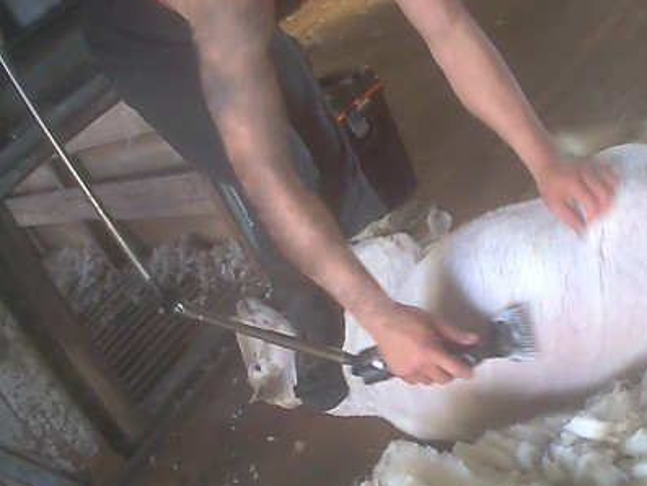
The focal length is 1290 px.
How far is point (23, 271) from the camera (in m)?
2.921
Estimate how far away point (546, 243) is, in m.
2.316
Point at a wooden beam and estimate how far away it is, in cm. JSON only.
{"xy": [118, 201], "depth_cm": 295.5}
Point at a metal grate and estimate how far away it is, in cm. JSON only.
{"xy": [155, 340], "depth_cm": 336.1}
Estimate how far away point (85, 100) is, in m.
2.580
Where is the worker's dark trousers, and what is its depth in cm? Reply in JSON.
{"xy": [310, 155], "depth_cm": 240.1}
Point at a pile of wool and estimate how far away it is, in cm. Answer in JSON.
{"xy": [162, 263], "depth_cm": 310.4}
